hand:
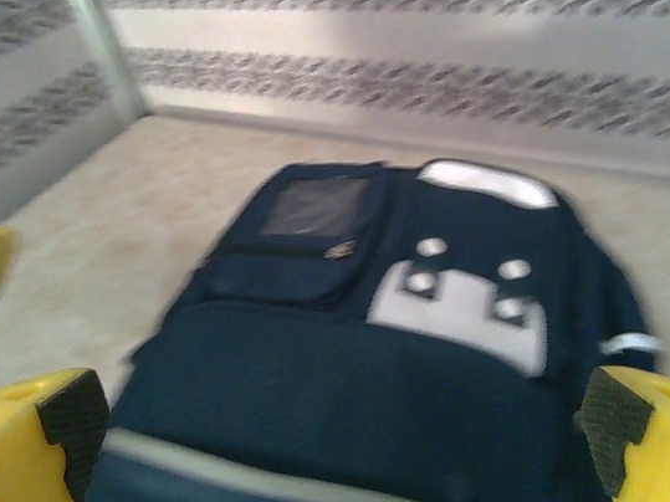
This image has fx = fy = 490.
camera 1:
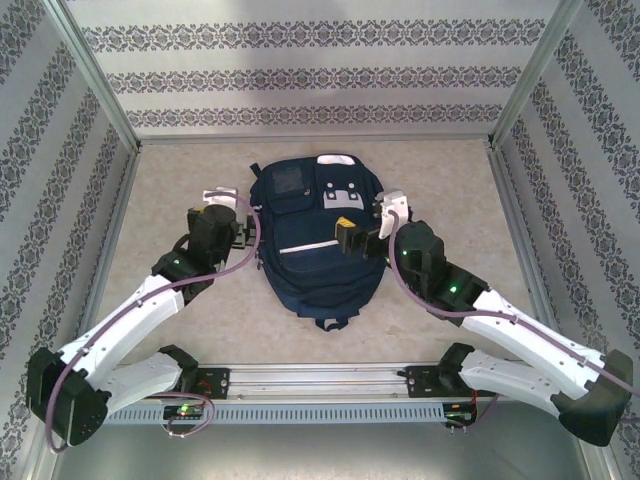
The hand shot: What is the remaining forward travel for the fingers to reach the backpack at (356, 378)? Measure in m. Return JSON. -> {"result_m": 0.143}
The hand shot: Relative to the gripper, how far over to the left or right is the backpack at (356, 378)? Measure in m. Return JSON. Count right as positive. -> {"right_m": 0.007}
